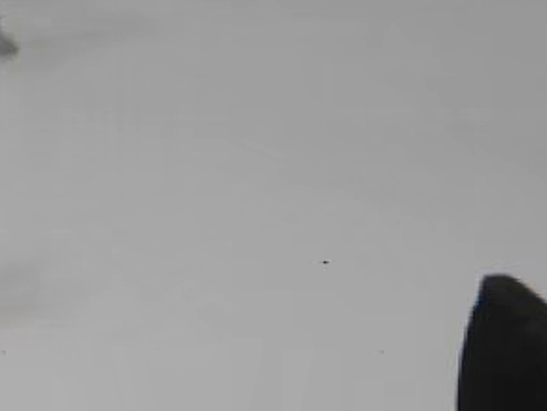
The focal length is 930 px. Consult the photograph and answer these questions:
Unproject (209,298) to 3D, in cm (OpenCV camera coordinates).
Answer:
(-2.7, 3.9, 39.3)

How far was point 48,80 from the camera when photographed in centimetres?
46.7

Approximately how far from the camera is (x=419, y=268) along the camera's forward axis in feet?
1.325

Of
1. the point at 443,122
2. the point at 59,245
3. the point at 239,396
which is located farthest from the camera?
the point at 443,122

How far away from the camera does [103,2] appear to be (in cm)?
50.2

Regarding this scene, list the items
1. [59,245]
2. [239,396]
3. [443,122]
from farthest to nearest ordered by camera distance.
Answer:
[443,122] → [59,245] → [239,396]

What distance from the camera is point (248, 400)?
0.366 m

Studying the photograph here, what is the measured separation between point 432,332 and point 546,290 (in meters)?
0.054

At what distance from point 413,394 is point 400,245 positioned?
0.070 meters

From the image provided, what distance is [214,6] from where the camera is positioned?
502mm

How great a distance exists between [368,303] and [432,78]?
0.138m

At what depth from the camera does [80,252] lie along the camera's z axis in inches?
15.96

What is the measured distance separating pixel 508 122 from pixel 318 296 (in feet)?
0.451

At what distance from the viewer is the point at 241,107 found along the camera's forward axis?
0.458m

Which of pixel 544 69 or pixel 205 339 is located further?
pixel 544 69

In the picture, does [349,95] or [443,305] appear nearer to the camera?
[443,305]

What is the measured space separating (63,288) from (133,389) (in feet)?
0.187

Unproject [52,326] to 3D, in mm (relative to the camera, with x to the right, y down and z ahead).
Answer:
(-92, 50, 384)

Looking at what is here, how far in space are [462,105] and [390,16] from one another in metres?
0.071

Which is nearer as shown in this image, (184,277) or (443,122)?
(184,277)

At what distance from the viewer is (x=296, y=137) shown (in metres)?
0.447

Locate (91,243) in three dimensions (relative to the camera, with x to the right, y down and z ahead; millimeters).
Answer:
(-80, 17, 409)

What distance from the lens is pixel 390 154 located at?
0.442 metres
